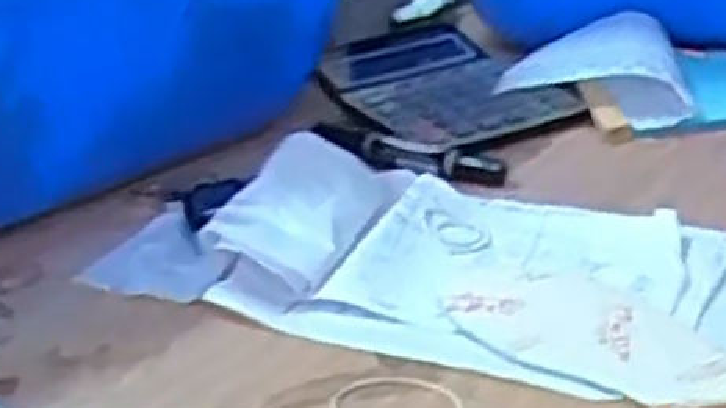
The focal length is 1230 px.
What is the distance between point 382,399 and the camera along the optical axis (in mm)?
514

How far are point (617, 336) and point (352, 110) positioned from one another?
0.327 metres

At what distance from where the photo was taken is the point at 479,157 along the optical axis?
749 millimetres

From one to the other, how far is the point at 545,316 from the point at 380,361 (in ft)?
0.259

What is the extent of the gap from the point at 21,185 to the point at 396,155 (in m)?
0.222

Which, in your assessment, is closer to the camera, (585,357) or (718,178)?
(585,357)

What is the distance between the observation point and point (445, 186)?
0.693 m

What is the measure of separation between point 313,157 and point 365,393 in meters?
0.199

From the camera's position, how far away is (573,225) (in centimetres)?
64.4

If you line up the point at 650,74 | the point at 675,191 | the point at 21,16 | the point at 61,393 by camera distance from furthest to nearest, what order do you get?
the point at 650,74 → the point at 675,191 → the point at 21,16 → the point at 61,393

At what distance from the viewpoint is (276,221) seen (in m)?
0.621

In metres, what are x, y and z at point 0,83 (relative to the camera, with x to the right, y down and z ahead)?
(-0.186, -0.062, 0.619)

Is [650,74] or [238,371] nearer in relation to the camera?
[238,371]

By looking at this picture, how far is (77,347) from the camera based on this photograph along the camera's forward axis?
56.4cm

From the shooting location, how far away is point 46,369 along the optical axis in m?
0.548

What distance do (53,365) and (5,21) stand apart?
0.549 ft

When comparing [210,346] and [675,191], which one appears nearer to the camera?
[210,346]

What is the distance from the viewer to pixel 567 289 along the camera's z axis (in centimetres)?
58.5

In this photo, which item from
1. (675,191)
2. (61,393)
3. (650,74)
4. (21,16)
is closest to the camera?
(61,393)

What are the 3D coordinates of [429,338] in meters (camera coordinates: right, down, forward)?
(0.030, 0.061, 0.558)

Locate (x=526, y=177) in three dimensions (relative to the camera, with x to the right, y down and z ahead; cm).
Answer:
(9.5, -1.5, 73.3)

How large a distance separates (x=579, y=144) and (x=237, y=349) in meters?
0.312

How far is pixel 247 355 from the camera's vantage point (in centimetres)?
55.5
